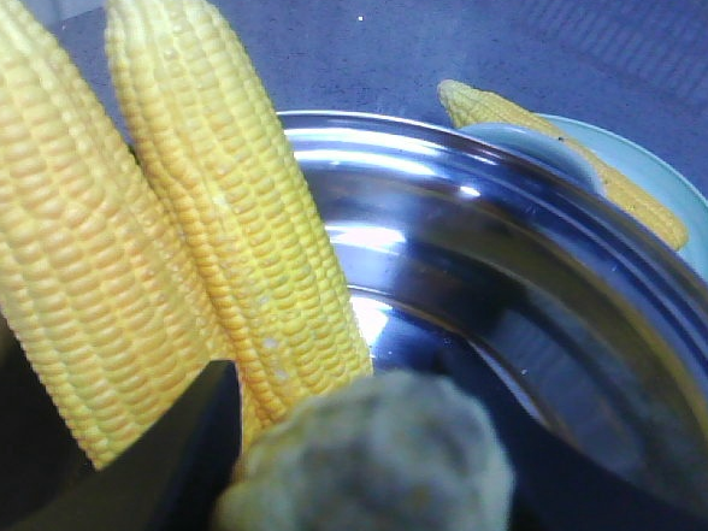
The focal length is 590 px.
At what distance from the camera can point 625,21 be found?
2.123 feet

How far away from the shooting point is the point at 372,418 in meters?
0.07

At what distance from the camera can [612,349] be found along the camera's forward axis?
208mm

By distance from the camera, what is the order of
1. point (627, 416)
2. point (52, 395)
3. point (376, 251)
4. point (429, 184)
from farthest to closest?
point (376, 251) → point (429, 184) → point (627, 416) → point (52, 395)

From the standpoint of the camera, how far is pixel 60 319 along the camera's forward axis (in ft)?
0.48

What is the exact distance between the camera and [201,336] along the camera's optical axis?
6.76 inches

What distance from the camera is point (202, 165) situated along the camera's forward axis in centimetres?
17.1

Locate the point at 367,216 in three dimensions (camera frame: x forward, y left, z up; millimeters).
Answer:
(243, -6, 20)

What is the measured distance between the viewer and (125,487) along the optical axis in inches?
2.87

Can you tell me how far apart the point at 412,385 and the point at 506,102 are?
35.3 cm

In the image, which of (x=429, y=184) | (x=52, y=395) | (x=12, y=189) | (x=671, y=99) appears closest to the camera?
(x=12, y=189)

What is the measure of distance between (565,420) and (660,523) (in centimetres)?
16.7

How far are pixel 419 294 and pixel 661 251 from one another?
0.308 feet

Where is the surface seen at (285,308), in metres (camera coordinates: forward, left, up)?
(0.189, 0.022, -0.014)

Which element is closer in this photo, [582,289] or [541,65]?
[582,289]

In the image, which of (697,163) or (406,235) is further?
(697,163)

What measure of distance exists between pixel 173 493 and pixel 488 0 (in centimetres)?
66.1

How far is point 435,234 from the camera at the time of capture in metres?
0.24

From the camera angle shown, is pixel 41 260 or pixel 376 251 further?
pixel 376 251

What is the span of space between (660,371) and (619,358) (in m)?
0.01

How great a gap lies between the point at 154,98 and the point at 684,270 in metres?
0.17

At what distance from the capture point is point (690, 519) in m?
0.07

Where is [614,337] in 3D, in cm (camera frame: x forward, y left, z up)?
(20.6, -8.7, -2.4)
